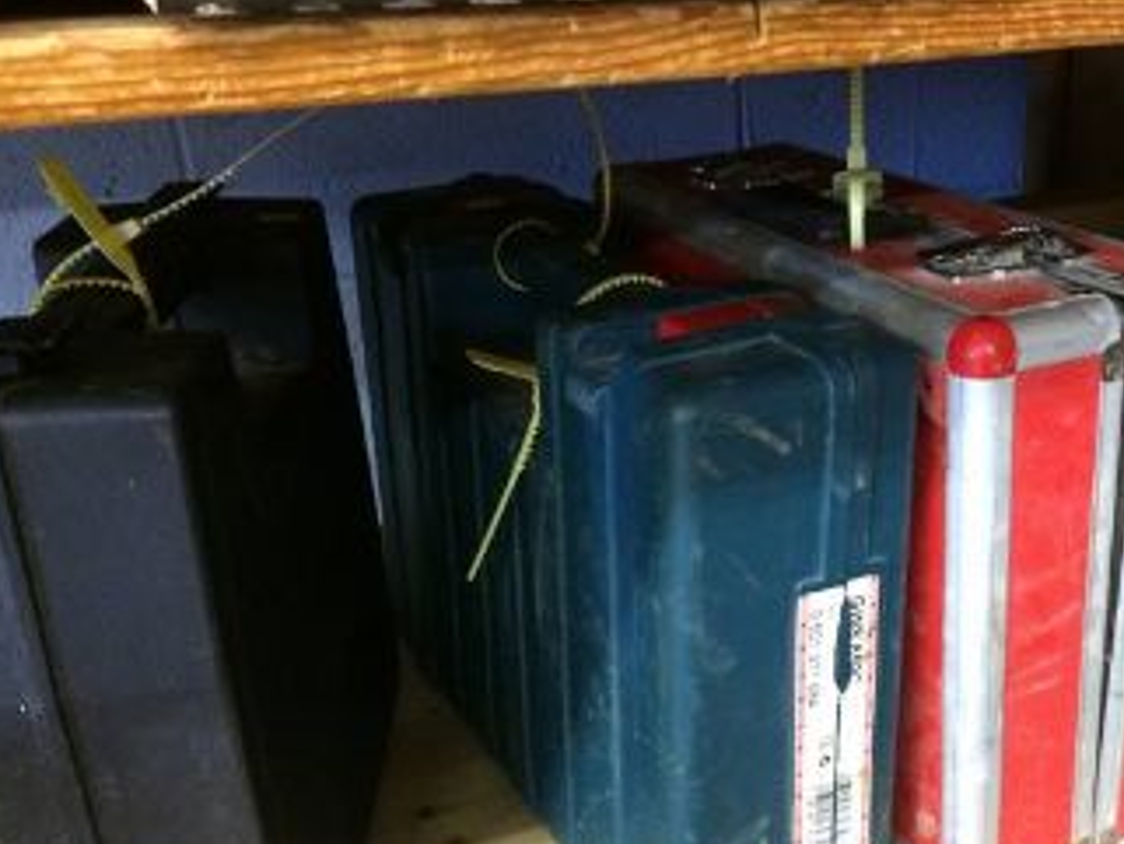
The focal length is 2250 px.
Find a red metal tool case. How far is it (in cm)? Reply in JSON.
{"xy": [1017, 499], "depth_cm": 107.3}
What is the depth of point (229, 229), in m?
1.198
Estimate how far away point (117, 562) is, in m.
0.943
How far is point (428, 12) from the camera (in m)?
0.831
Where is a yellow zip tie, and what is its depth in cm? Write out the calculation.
Pixel: (148, 218)
Opposite edges: (33, 302), (316, 113)
Size in the image = √((316 − 33)² + (302 − 113)²) = 340 px
Actual size ≈ 16.1 cm
Depth = focal length × actual size ÷ size in the image = 2250 × 16.1 ÷ 340 = 106.5 cm
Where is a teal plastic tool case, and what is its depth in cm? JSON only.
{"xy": [663, 572], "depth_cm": 102.3}
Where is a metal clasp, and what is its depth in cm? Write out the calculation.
Pixel: (1003, 253)
Opposite edges: (926, 264), (1076, 243)
Size in the image = √((1076 − 926)² + (264 − 243)²) = 151 px
Actual size ≈ 7.6 cm
Depth = focal length × actual size ÷ size in the image = 2250 × 7.6 ÷ 151 = 113.2 cm
